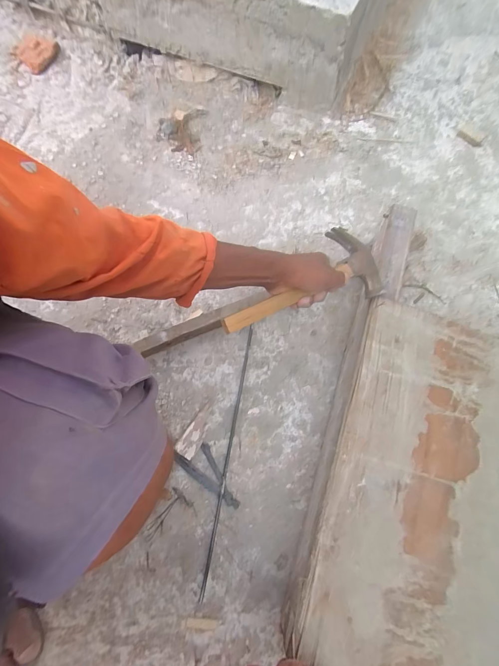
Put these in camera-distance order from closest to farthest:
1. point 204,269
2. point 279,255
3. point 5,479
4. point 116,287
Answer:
point 5,479 → point 116,287 → point 204,269 → point 279,255

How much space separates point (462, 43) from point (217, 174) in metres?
0.817

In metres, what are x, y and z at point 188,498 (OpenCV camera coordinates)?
(-0.102, 0.278, 0.511)

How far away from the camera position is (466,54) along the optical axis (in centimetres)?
82.8

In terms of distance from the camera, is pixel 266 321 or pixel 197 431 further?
pixel 266 321

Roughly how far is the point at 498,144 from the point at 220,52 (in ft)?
2.275

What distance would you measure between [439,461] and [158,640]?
49.8cm

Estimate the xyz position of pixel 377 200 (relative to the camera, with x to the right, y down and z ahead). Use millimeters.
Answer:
(290, -301, 690)

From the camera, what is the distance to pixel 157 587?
0.475 metres

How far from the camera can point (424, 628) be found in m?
0.402

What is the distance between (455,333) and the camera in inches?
19.64

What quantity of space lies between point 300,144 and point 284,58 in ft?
0.546

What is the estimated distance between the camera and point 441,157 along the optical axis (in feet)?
2.375

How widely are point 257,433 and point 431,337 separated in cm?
33.3

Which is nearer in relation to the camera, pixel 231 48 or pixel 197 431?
pixel 197 431

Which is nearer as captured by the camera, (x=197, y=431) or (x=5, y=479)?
(x=5, y=479)

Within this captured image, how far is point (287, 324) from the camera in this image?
0.604 metres

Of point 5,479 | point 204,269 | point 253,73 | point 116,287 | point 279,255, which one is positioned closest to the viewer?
point 5,479

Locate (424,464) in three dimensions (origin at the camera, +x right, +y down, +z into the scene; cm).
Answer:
(25.8, 19.3, 44.9)

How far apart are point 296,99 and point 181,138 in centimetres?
29.3

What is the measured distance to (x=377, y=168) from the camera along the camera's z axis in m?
0.718

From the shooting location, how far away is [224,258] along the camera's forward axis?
388 millimetres

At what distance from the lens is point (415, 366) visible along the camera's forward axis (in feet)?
1.565
